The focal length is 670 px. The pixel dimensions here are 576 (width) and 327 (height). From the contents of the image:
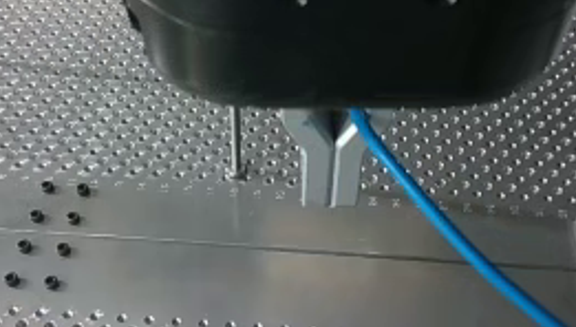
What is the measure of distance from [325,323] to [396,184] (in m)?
0.148

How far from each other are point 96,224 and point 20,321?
95 millimetres

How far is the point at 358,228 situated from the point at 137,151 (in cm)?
20.9

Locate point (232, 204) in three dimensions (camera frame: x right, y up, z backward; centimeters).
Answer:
(-4.7, -3.4, -56.5)

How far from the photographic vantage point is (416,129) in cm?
63.1

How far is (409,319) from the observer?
0.504 m

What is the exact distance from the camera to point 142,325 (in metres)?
0.491

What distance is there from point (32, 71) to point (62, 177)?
0.482 ft

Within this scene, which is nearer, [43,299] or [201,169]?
[43,299]

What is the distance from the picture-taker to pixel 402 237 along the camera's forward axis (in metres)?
0.551

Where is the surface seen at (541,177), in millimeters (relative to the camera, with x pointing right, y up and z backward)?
(224, -13, -598)

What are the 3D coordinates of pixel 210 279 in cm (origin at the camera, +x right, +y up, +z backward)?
(-6.0, -8.9, -51.8)

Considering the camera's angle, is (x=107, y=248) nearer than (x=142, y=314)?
No

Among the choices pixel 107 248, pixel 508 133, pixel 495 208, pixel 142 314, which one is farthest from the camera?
pixel 508 133

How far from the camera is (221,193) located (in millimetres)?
573

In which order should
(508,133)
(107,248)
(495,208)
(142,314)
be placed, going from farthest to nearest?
1. (508,133)
2. (495,208)
3. (107,248)
4. (142,314)

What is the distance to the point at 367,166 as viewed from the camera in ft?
1.965

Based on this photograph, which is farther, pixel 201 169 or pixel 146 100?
pixel 146 100

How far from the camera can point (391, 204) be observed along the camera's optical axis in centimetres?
57.3

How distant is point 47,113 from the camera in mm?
626

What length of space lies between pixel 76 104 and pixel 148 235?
17.3cm

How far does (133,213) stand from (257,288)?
12.4 cm

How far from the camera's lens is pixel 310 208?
56.6 centimetres
